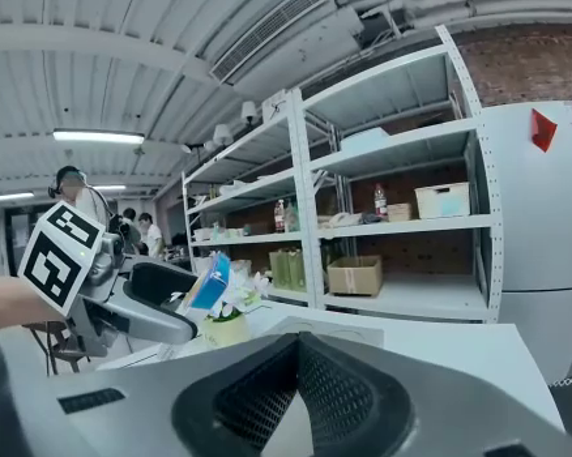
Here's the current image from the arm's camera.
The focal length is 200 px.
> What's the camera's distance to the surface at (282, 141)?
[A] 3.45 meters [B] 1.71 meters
[B]
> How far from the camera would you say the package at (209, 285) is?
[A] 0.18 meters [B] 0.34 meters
[A]
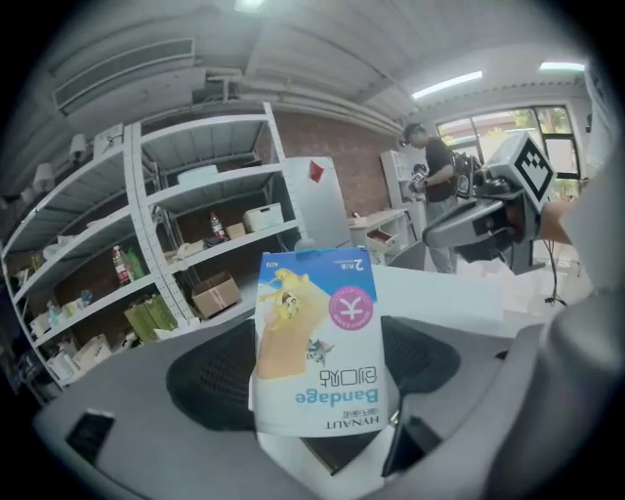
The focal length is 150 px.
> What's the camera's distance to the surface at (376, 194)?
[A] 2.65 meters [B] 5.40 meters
[A]
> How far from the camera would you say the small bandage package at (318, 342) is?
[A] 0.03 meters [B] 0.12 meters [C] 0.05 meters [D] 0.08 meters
[D]
